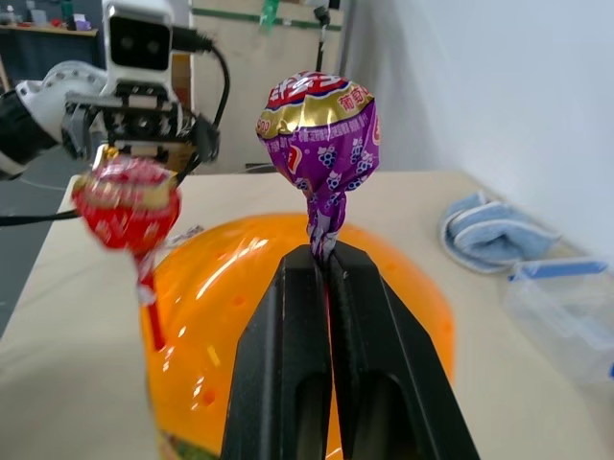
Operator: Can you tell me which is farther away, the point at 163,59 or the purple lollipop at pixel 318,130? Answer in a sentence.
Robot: Checking the point at 163,59 against the purple lollipop at pixel 318,130, the farther from the camera turns out to be the point at 163,59.
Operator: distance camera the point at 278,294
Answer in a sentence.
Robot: The camera's distance to the point at 278,294 comes out to 7.3 cm.
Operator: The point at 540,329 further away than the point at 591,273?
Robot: no
